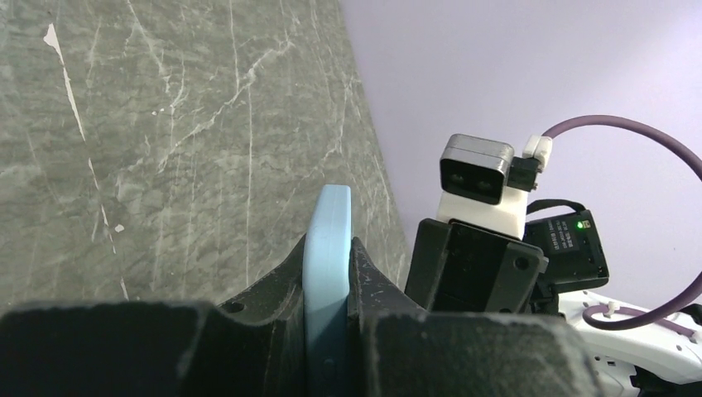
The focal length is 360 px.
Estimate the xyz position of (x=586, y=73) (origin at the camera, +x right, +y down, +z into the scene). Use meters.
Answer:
(0.428, -0.231, 0.639)

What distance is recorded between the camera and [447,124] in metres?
0.77

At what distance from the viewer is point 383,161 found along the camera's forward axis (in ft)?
2.77

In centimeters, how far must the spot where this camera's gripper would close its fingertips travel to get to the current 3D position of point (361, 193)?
53.0

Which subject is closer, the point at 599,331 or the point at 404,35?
the point at 599,331

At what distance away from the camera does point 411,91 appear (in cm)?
79.5

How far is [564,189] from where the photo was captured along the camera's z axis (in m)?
0.68

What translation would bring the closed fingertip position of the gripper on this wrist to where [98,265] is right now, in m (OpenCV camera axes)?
(-0.191, 0.034, 0.128)

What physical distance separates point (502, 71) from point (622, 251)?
1.329 feet

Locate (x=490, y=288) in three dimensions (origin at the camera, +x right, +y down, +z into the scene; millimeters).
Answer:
(88, 55, 224)

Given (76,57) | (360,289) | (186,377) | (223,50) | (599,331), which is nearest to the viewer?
(186,377)

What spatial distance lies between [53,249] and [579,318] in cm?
45.4

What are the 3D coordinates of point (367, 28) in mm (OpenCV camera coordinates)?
(40, -400, 825)

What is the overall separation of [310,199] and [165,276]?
0.25m

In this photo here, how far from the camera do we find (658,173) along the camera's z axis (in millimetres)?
611

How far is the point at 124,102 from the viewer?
32.6cm

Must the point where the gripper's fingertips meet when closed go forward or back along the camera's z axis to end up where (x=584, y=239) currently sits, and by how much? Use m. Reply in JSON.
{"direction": "forward", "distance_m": 0.127}

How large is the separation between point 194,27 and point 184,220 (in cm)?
23.8

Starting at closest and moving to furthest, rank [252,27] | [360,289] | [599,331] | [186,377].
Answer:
[186,377]
[360,289]
[599,331]
[252,27]

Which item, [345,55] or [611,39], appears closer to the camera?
[611,39]

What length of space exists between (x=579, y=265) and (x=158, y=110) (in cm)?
40.3

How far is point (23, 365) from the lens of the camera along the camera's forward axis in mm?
31

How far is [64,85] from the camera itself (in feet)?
0.94

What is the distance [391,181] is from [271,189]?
1.401 feet

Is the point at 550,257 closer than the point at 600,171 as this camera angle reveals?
Yes

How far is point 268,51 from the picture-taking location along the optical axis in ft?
1.76

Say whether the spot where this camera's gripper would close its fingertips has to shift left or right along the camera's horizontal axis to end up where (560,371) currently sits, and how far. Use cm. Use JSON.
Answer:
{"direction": "right", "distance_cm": 2.4}
